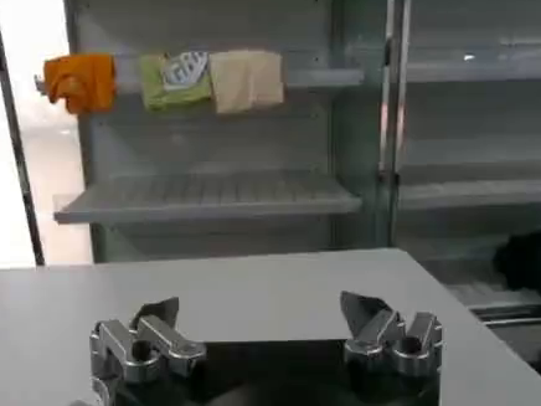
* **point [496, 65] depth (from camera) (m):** 1.20
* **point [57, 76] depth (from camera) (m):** 1.08
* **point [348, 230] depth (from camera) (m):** 1.48
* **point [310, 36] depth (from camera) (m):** 1.49
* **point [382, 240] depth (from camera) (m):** 1.16
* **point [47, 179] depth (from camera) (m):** 1.73
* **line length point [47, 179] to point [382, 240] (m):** 1.41
